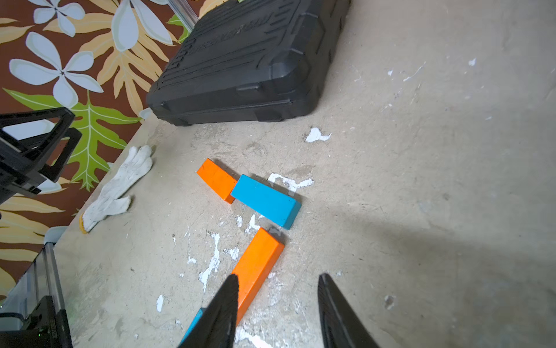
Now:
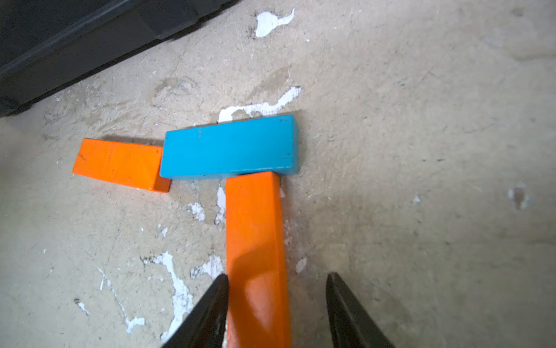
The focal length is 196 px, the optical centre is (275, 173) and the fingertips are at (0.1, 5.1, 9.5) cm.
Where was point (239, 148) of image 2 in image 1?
[267, 201]
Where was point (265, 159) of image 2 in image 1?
[274, 215]
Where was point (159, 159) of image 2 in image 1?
[233, 186]
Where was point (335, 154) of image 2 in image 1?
[313, 227]
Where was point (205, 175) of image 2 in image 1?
[248, 206]
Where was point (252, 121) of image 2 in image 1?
[278, 192]
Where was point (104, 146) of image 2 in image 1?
[214, 166]
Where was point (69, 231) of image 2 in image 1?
[182, 199]
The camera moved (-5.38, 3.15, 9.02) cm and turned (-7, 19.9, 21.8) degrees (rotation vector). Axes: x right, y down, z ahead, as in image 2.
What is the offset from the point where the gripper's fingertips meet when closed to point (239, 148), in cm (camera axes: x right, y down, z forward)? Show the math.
Same point in image 1: (267, 201)
Lens distortion: small, but non-square pixels can throw off triangulation
Estimated depth ≈ 11.3 cm
Right of the camera = (x − centre x) × depth / focal length = (239 − 275) × 11.3 / 196 = -2.1 cm
Down from the camera = (y − centre y) × depth / focal length = (148 − 173) × 11.3 / 196 = -1.4 cm
Offset = (right, down, depth) − fingertips = (-2.1, -1.4, 11.3) − (0.1, 5.1, 9.5) = (-2.2, -6.5, 1.8) cm
Would closing now pinch that exact spot? no
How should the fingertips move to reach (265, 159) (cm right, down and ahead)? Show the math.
Same point in image 1: (274, 215)
Lens distortion: small
Corrected for the turn = (274, 215) rotated by (7, -19.9, -21.8) degrees = (217, 203)
Shift in x = 217 − 265 = -48 px
Pixels from centre = 217 − 275 = -58 px
Depth = (focal length × move right − pixels from centre × move ahead) / shift = (196 × (-5.38) − (-58) × 9.02) / (-48) = (-1054.48 − (-523.16)) / (-48) = -531.32 / (-48) = 11.1 cm
Right of the camera = (x − centre x) × depth / focal length = (265 − 275) × 11.1 / 196 = -0.6 cm
Down from the camera = (y − centre y) × depth / focal length = (159 − 173) × 11.1 / 196 = -0.8 cm
Offset = (right, down, depth) − fingertips = (-0.6, -0.8, 11.1) − (0.1, 5.1, 9.5) = (-0.7, -5.9, 1.6) cm
Would closing now pinch that exact spot? no
